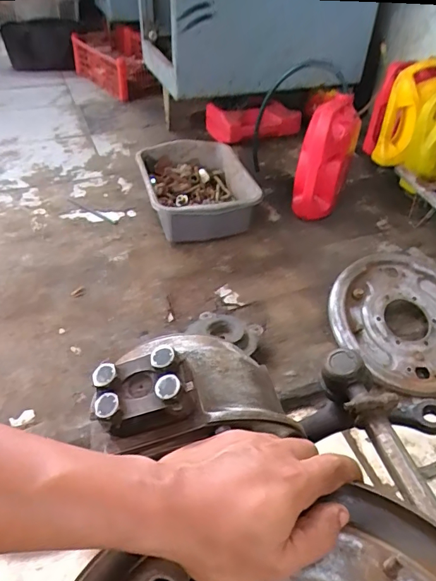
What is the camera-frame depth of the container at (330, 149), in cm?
102.0
